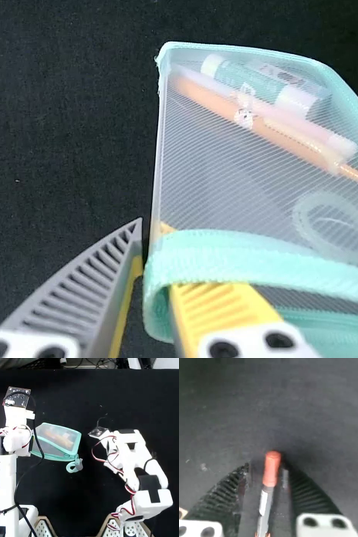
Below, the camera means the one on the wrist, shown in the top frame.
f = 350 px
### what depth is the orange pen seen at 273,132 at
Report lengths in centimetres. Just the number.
22.2

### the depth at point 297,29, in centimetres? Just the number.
26.8

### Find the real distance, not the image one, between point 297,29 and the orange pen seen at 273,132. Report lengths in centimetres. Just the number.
10.0

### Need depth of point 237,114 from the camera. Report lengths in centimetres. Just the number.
22.8

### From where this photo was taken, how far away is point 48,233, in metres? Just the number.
0.264

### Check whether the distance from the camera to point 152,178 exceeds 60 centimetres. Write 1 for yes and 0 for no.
0

